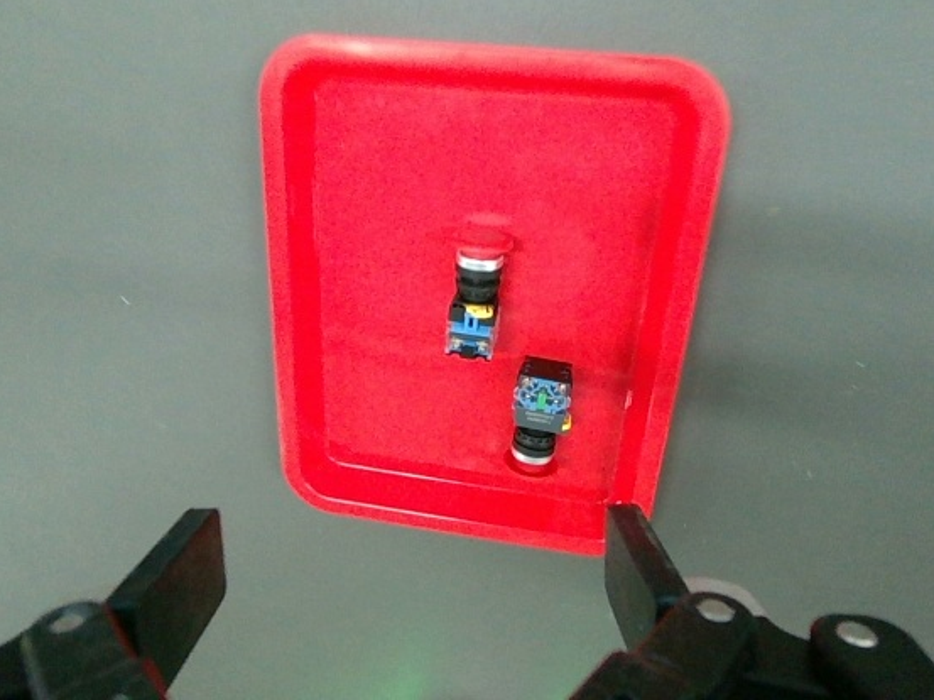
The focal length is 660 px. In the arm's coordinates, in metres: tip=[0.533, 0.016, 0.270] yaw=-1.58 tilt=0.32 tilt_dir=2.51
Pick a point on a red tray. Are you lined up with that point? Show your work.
Red tray: pixel (402, 146)
Where the gripper would land: (521, 254)
Gap right in the image ≈ -0.075 m
Gap up in the image ≈ 0.068 m
Image right, in the arm's axes = (cos(yaw), sin(yaw)) = (cos(-1.58), sin(-1.58)) = (-0.009, -1.000)
Image up, in the arm's axes = (-sin(yaw), cos(yaw)) = (1.000, -0.009)
Move = gap right × image right + gap up × image up = -0.075 × (-0.009, -1.000) + 0.068 × (1.000, -0.009) = (0.069, 0.074) m
Goal = tip + move = (0.533, 0.016) + (0.069, 0.074) = (0.602, 0.090) m
Length of the move = √(0.069² + 0.074²) = 0.101 m
Lined up (within 0.02 m)? 0.101 ≥ 0.02, so no
